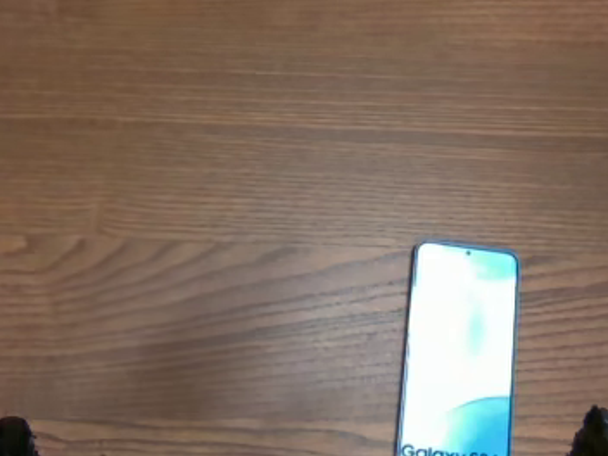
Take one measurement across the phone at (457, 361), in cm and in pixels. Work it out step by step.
True size ≈ 7.5 cm
Edge pixels: (404, 357), (512, 366)
Apparent size = √((512 − 404)² + (366 − 357)²) = 108 px
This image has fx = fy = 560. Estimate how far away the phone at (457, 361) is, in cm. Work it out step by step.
Distance from the camera = focal length × true size ÷ apparent size = 560 × 7.5 ÷ 108 = 38.9 cm
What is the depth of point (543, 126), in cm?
43.6
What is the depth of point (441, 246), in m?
0.400
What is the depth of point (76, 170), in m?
0.403
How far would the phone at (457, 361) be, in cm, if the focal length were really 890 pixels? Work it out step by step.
Distance from the camera = focal length × true size ÷ apparent size = 890 × 7.5 ÷ 108 = 61.8 cm
